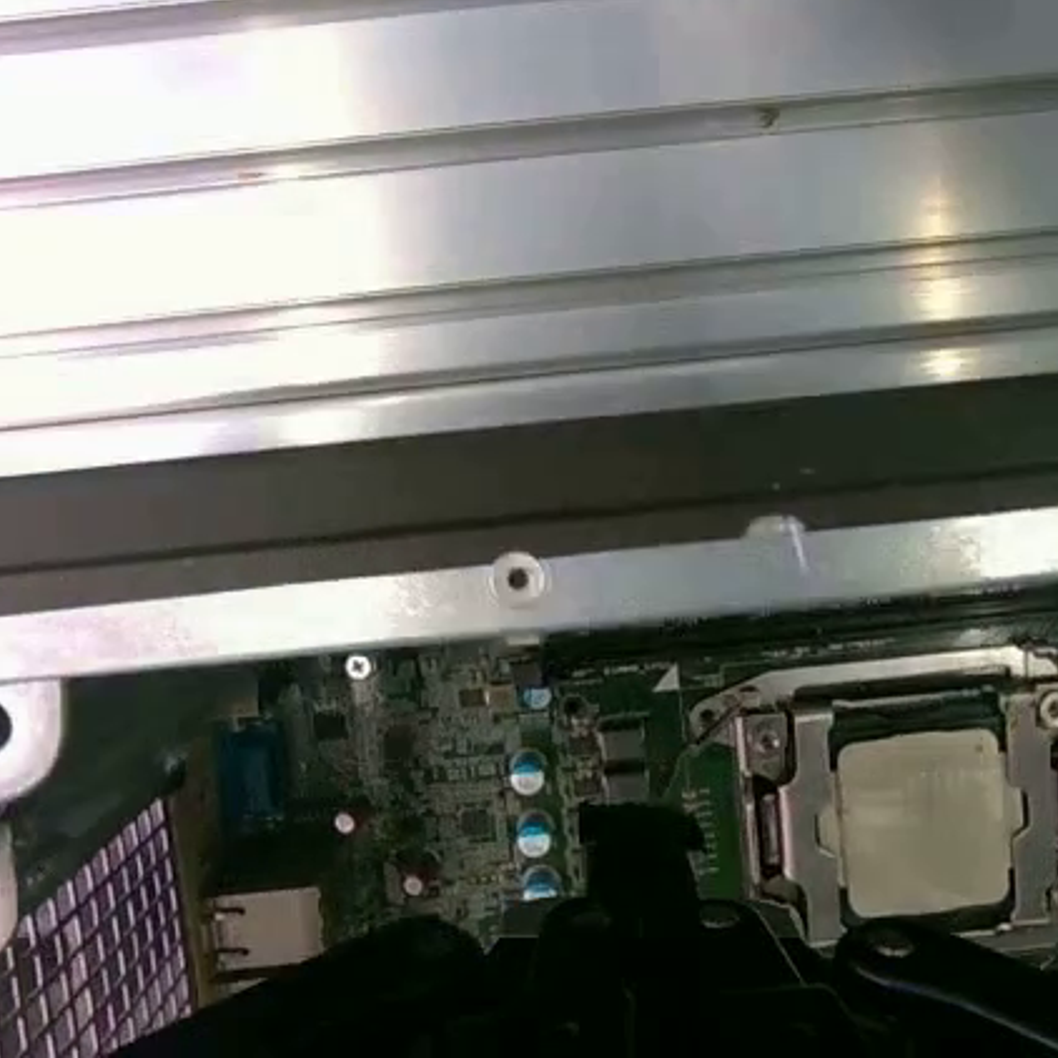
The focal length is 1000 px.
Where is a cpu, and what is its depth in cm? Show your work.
Pixel: (928, 823)
Endpoints: (838, 830), (1021, 813)
Size in pixels = sqrt((1021 - 838)^2 + (830 - 813)^2) = 184 px
Physical size: about 4.5 cm
Distance = focal length * physical size / size in pixels = 1000 * 4.5 / 184 = 24.5 cm
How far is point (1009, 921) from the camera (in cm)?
23.9
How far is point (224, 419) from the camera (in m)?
0.262
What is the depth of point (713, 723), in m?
0.241
